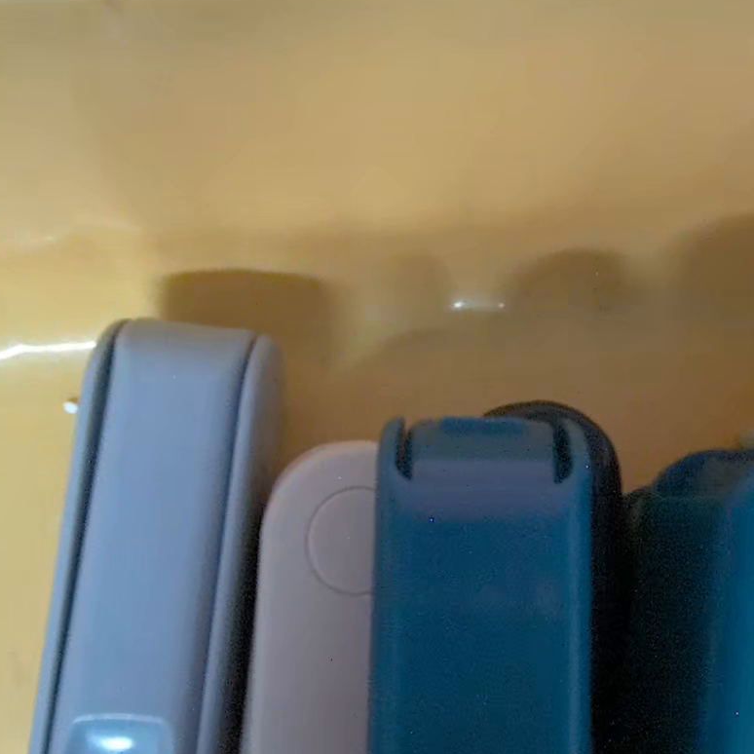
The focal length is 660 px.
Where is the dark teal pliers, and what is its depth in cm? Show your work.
Pixel: (481, 613)
Edges: (370, 694), (592, 703)
Apparent size = √((592 − 370)² + (703 − 694)²) = 222 px
True size ≈ 2.6 cm
Depth = focal length × true size / apparent size = 660 × 2.6 / 222 = 7.7 cm
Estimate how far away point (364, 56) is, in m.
0.08
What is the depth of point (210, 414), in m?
0.10
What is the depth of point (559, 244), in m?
0.13
